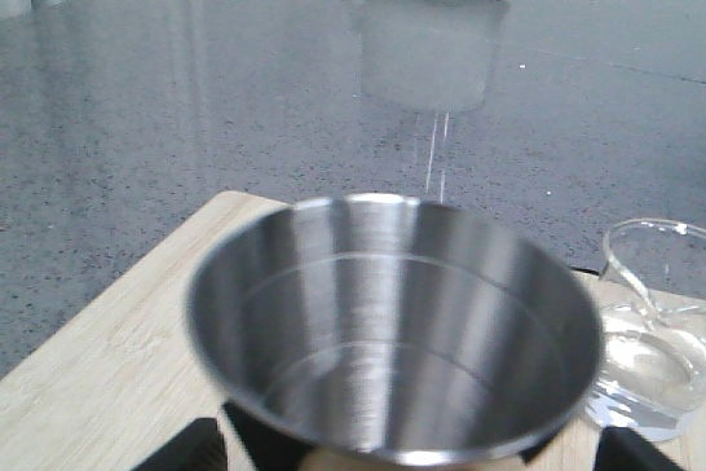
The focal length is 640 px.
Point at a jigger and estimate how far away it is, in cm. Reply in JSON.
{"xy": [397, 348], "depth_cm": 10.6}
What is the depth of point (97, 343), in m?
0.22
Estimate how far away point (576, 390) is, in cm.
7.4
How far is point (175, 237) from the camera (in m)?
0.28
